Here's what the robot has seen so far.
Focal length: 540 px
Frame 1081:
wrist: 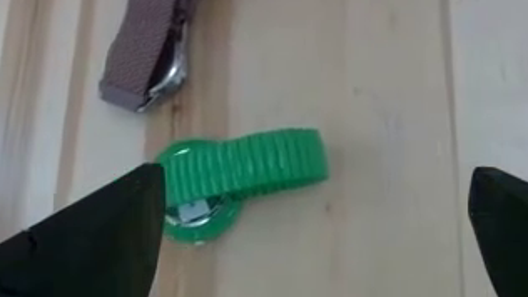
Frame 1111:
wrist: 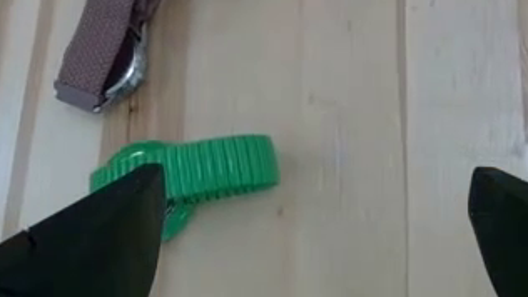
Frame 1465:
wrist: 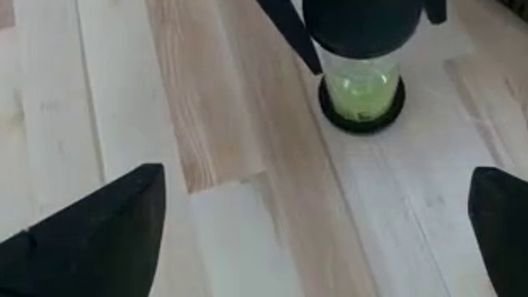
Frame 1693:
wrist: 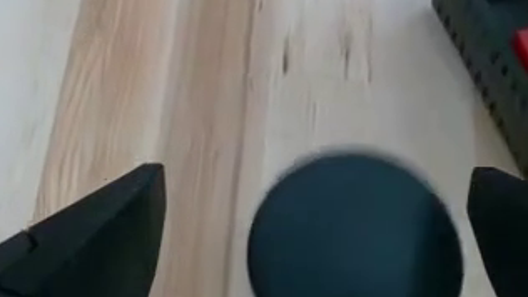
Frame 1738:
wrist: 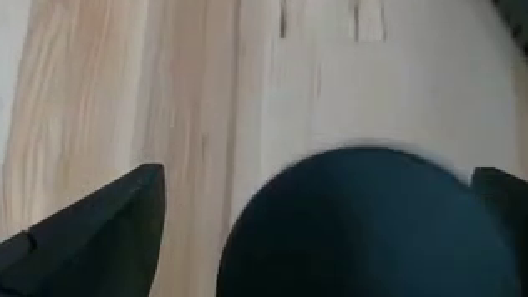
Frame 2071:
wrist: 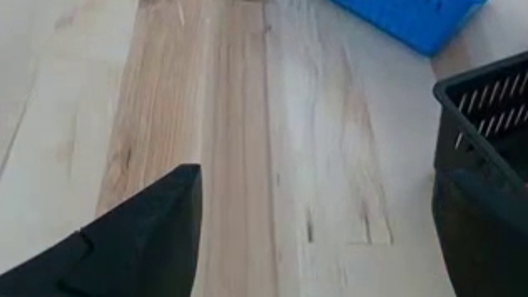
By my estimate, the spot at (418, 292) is 0.233 meters from the camera.
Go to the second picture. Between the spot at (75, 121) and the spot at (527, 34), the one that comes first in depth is the spot at (527, 34).
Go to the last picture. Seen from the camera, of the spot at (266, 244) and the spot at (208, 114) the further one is the spot at (208, 114).
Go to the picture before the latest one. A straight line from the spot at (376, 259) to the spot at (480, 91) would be 0.132 meters long.
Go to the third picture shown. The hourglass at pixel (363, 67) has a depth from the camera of 0.214 meters.
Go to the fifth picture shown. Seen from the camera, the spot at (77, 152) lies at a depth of 0.186 meters.
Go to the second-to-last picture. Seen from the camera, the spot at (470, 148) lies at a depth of 0.185 meters.
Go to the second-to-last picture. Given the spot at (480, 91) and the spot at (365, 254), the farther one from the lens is the spot at (480, 91).
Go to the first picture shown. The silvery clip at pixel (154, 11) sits 0.231 meters from the camera.
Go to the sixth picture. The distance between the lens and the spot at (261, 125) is 0.277 meters.
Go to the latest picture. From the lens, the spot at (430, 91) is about 0.305 meters away.
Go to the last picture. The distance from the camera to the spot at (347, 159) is 0.270 meters.
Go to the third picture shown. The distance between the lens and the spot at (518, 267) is 0.091 meters.
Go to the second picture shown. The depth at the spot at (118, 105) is 0.246 meters.
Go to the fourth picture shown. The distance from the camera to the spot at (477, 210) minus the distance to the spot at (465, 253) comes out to -0.112 meters.
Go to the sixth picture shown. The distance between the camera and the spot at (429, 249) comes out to 0.246 meters.
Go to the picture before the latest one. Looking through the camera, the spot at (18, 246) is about 0.073 meters away.
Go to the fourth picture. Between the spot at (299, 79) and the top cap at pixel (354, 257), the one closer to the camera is the top cap at pixel (354, 257).
